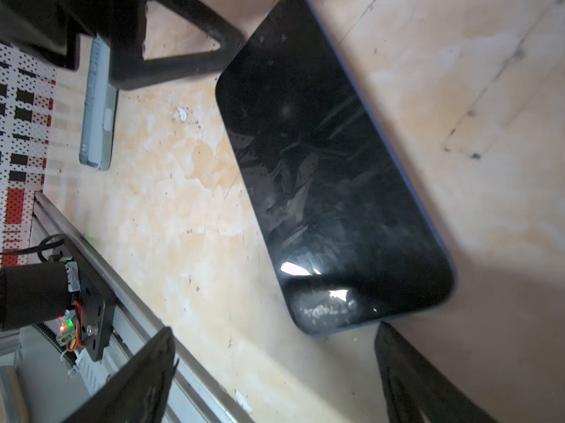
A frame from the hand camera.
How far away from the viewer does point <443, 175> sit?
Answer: 3.5 inches
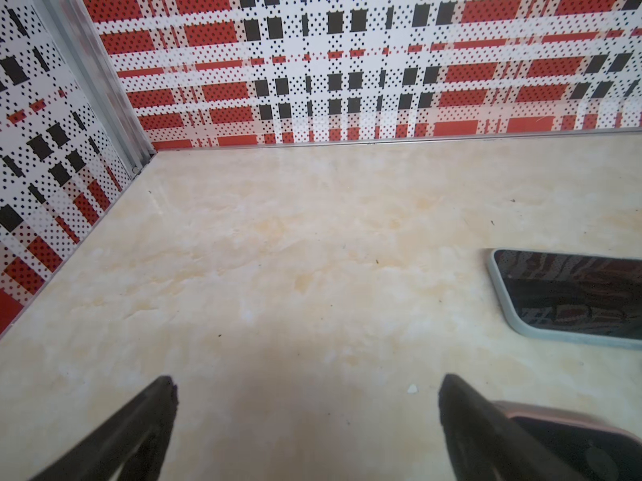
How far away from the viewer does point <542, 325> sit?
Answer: 7.6 inches
